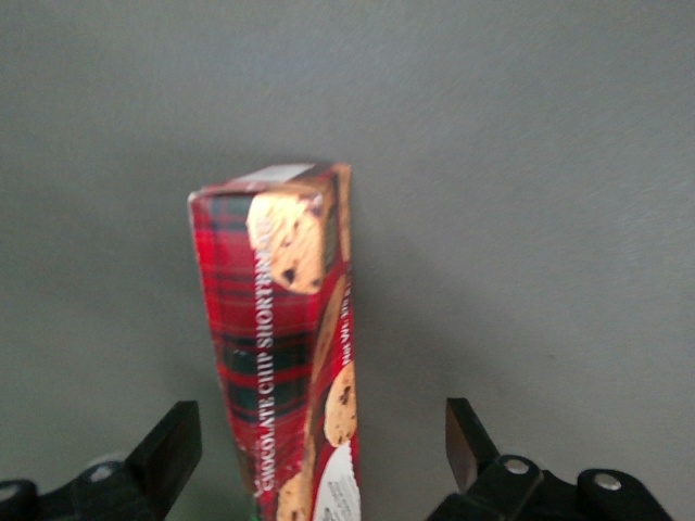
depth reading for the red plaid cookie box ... 0.12 meters
